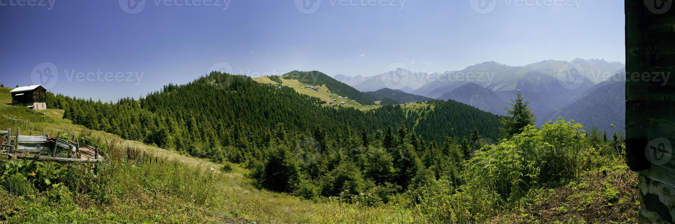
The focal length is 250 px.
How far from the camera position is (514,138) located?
5.96m

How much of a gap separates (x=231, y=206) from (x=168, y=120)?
3173 inches

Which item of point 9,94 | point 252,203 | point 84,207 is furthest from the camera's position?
point 9,94

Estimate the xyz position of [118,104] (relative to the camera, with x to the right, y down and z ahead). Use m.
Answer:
(-63.05, -2.21, 71.75)

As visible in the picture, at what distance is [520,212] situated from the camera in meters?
3.88

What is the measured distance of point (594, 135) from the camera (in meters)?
13.0

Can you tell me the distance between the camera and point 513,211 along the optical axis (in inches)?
157

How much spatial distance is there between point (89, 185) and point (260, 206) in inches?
158

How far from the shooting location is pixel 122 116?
54969 millimetres

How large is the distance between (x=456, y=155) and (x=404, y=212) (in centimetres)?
4234

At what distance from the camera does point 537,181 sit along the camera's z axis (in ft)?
15.7

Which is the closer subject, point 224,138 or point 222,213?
point 222,213

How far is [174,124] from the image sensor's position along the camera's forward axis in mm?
66812

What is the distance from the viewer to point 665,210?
2311 millimetres

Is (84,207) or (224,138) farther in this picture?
(224,138)

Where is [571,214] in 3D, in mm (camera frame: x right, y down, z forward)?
(3256, 1432, 3463)

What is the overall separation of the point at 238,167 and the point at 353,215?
3938 centimetres

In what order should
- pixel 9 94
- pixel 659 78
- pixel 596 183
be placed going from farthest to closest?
pixel 9 94
pixel 596 183
pixel 659 78

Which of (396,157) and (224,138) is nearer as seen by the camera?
(396,157)

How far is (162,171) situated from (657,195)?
364 inches

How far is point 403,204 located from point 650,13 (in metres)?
6.77

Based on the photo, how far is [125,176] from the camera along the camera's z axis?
20.4 ft

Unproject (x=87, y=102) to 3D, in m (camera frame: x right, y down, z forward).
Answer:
(-55.93, -2.13, 55.78)
